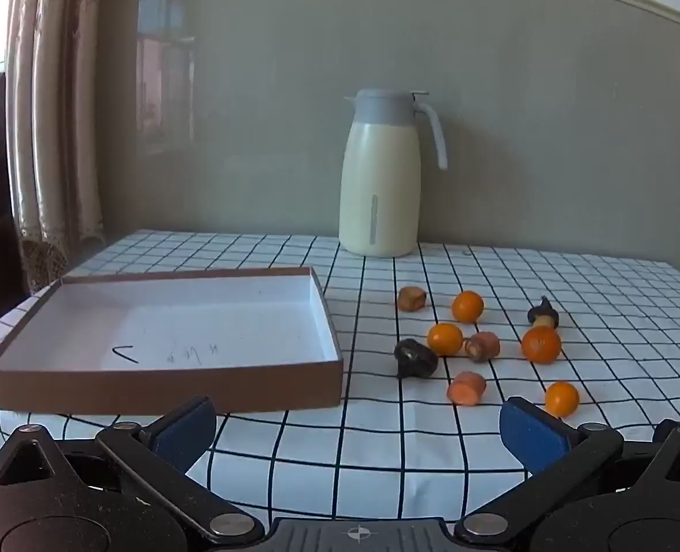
Input: From where this photo was taken, how far away is the point at <242, 228>?
[A] 186.8cm
[B] 53.9cm
[C] 123.5cm
[D] 81.6cm
Output: [D] 81.6cm
Input: In this picture, how far from the camera is the point at <413, 488>?
[A] 15.1cm
[B] 26.4cm
Output: [B] 26.4cm
Input: Work out how far the point at <274, 221> is from the point at <55, 259>.
[A] 21.4cm
[B] 94.9cm
[C] 45.0cm
Output: [C] 45.0cm
Input: which one is more distant the point at <283, 374> or the point at <217, 77>
[A] the point at <217, 77>
[B] the point at <283, 374>
Output: [A] the point at <217, 77>
Input: Estimate the distance between the camera and the point at <17, 262>.
[A] 152.2cm
[B] 74.1cm
Output: [B] 74.1cm
